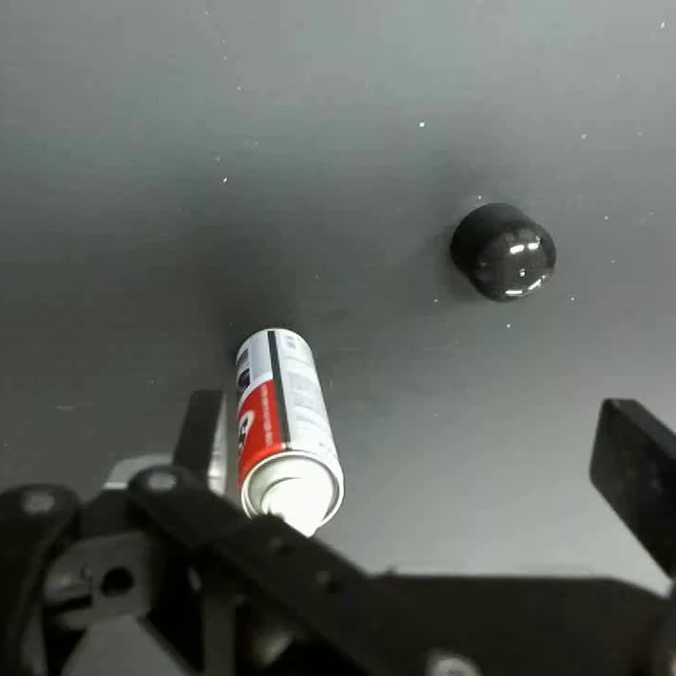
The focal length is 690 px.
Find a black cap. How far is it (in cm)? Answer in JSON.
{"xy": [506, 254], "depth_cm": 40.1}
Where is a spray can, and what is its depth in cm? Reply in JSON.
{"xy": [289, 404], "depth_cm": 37.2}
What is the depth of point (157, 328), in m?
0.456
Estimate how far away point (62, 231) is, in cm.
42.2
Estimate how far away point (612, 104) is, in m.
0.415
